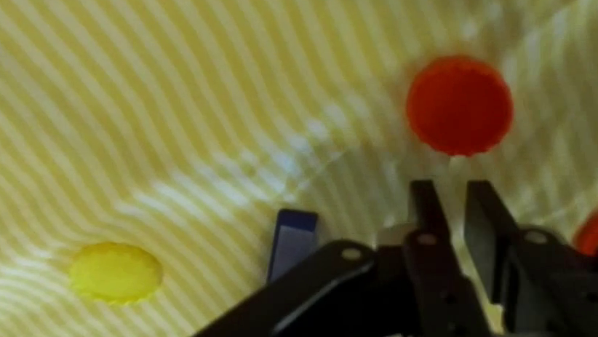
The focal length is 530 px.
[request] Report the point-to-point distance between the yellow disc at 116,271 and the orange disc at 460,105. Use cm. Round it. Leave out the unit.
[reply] 14
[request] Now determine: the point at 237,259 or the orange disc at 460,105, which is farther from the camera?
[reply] point at 237,259
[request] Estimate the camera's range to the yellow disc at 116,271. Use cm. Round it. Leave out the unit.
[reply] 21
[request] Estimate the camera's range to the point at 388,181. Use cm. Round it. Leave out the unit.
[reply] 18
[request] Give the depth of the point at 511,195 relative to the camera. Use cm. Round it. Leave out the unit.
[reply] 18
